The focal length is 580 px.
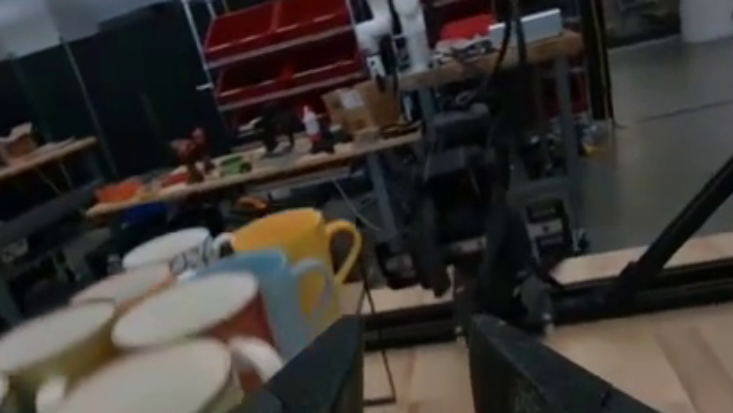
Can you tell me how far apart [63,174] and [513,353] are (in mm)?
5137

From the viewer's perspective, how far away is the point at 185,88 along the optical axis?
15.420 feet

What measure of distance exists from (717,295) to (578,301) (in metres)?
0.159

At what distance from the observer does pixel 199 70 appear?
15.369 ft

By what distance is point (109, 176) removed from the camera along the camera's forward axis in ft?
15.991

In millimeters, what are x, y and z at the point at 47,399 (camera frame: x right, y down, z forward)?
(-180, 109, 320)

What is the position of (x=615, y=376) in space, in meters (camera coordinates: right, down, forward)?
(0.264, 0.179, 0.595)

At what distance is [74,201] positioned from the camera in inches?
174.34

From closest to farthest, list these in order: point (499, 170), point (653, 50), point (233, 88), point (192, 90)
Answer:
point (499, 170) < point (233, 88) < point (192, 90) < point (653, 50)

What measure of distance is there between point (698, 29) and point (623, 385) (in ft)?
17.598

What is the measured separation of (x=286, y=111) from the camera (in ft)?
13.944

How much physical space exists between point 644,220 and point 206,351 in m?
3.164

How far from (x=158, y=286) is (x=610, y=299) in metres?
0.528

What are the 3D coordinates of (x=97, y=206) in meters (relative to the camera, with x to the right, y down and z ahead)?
(-1.734, 0.004, 3.750)

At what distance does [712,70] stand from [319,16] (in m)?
3.331

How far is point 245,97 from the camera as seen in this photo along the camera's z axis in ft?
14.082

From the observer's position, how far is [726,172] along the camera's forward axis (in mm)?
626

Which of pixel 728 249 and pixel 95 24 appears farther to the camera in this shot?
pixel 95 24

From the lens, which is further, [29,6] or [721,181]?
[29,6]

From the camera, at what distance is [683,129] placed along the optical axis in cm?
438.1

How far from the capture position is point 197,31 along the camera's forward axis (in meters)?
4.674

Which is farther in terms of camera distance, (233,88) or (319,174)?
(233,88)

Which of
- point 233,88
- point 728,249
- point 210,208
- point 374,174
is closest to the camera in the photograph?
point 728,249
